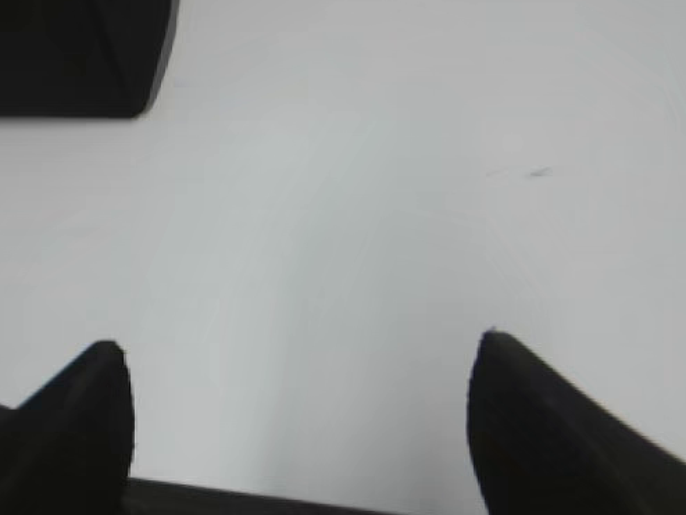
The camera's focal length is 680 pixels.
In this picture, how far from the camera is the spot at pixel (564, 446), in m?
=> 0.087
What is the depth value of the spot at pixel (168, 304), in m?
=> 0.331
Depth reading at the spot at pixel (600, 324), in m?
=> 0.330
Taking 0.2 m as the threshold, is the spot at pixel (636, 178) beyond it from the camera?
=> yes
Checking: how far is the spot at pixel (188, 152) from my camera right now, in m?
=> 0.366
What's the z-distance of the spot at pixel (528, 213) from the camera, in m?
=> 0.354
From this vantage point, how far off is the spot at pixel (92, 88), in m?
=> 0.362
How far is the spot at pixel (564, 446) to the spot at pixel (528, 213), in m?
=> 0.279
